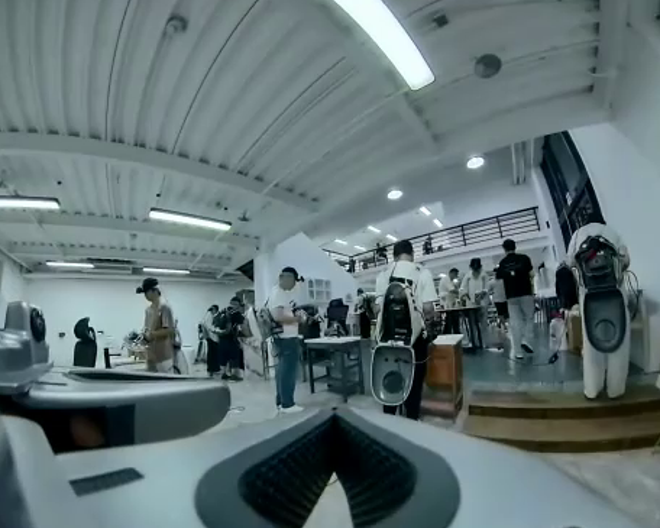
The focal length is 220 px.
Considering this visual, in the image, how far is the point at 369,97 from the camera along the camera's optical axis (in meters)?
1.70

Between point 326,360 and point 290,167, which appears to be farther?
point 326,360

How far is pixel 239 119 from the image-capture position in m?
1.80

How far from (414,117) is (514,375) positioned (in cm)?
272.2

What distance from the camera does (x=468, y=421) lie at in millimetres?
1317

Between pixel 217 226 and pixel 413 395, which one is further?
pixel 217 226

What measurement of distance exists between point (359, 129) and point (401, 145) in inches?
22.02

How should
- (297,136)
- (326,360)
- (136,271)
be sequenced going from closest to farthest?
(297,136)
(326,360)
(136,271)

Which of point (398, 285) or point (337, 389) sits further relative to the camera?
point (337, 389)

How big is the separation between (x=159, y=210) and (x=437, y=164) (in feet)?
11.23

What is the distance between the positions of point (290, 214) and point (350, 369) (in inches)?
105.58

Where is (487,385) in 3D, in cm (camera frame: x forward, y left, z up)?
(162.9, -153.7, -112.9)

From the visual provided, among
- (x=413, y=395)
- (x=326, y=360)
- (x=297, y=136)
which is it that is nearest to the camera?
(x=413, y=395)

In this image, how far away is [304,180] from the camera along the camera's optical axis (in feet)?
9.44

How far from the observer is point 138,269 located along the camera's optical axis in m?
4.36

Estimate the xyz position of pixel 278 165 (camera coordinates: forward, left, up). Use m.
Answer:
(2.512, 0.603, 1.176)

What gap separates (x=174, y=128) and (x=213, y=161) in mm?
592

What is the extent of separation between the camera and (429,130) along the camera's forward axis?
82.27 inches

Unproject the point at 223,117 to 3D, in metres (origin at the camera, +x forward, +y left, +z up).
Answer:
(1.745, 0.951, 1.353)

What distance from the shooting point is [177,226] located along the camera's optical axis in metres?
3.46

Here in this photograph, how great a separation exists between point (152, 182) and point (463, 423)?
13.950ft

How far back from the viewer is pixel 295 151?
2314mm

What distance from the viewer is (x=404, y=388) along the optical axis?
1309 millimetres
